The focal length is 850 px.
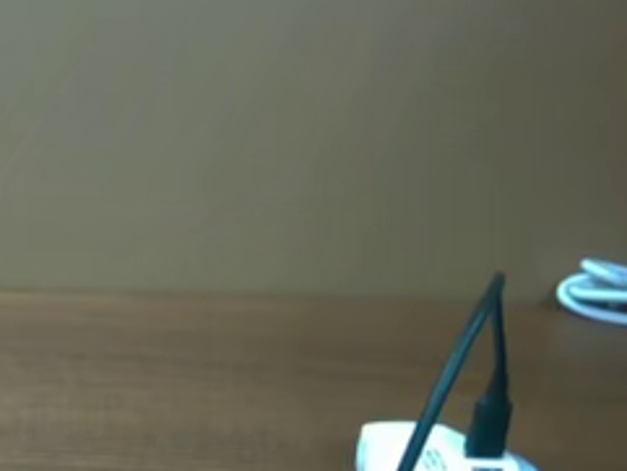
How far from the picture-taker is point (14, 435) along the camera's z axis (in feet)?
1.401

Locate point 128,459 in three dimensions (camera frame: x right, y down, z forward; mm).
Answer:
(-94, 116, 424)

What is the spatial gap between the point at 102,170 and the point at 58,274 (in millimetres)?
88

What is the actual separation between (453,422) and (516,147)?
0.227 m

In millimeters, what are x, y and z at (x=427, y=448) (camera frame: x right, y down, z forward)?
(46, 89, 366)

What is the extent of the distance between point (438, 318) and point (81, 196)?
10.58 inches

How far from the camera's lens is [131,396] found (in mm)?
481

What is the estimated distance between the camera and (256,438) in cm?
46.0

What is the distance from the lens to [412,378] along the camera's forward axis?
54.5cm

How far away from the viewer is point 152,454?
0.430 metres

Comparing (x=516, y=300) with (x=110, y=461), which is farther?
(x=516, y=300)

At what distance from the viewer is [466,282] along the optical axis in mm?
676

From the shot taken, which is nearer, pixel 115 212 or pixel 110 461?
pixel 110 461

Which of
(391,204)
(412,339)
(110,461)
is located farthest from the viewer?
(391,204)

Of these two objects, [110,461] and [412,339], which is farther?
[412,339]

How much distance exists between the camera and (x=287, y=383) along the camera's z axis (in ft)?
1.712

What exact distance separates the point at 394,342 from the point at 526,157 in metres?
0.164

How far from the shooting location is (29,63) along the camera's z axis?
0.559 metres

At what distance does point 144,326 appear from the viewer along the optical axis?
57.3cm

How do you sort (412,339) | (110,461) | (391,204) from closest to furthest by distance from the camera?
(110,461), (412,339), (391,204)

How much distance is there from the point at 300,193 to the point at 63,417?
0.252 m

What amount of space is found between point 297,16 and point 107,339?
0.809 ft

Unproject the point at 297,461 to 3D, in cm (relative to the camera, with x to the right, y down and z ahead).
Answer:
(-0.8, 11.8, 44.4)
